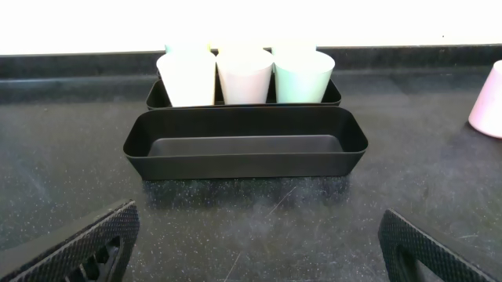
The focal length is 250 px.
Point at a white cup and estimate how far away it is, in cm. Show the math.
Position in the image: (187, 69)
Opposite edges: (162, 79), (214, 78)
Size in the image = √((214 - 162)² + (79 - 78)²) = 52 px
Actual size ≈ 7.0 cm
Depth = focal length × actual size / size in the image = 250 × 7.0 / 52 = 33.7 cm
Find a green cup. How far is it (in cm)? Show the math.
Position in the image: (302, 87)
Opposite edges: (275, 77), (330, 76)
Size in the image = √((330 - 275)² + (77 - 76)²) = 55 px
Actual size ≈ 7.3 cm
Depth = focal length × actual size / size in the image = 250 × 7.3 / 55 = 33.2 cm
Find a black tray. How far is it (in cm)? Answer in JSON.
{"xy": [253, 141], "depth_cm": 34.5}
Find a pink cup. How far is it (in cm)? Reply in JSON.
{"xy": [485, 117], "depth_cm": 35.4}
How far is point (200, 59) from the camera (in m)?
0.362
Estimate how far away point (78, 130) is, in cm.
36.9
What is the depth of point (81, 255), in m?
0.067
